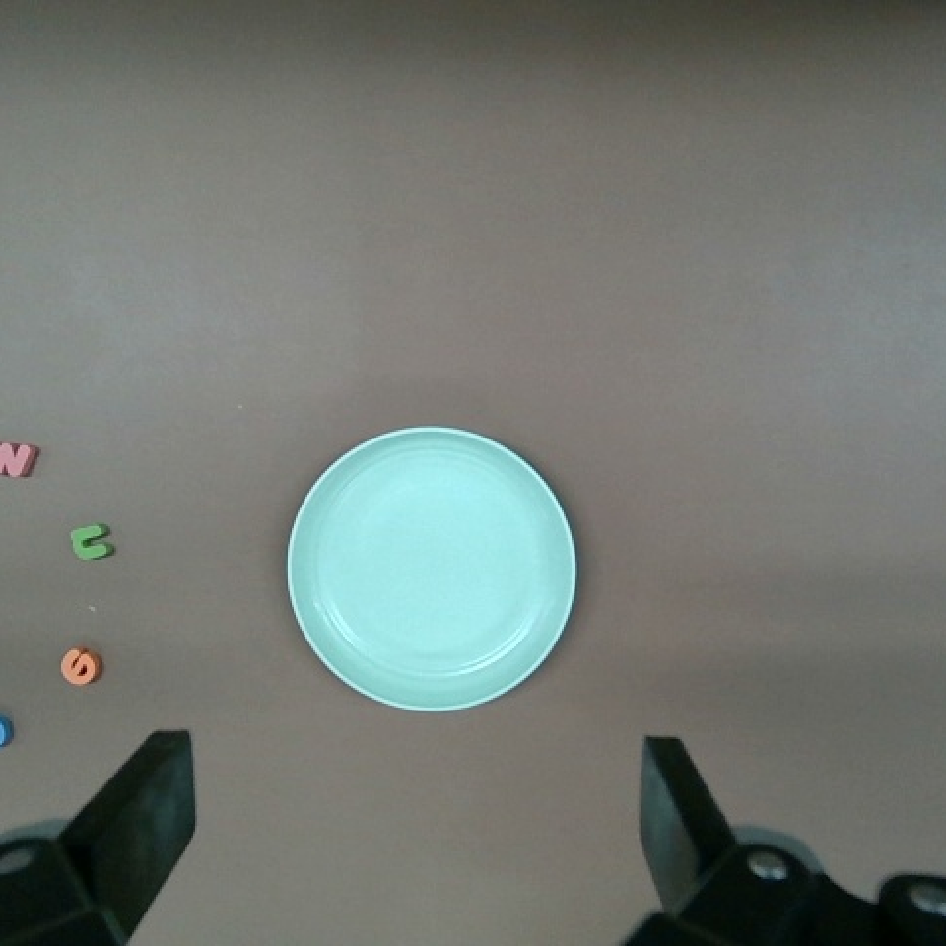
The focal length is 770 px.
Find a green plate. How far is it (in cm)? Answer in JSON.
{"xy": [430, 568], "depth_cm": 54.3}
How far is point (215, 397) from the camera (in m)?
0.544
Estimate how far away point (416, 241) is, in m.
0.528
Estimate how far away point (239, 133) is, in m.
0.526
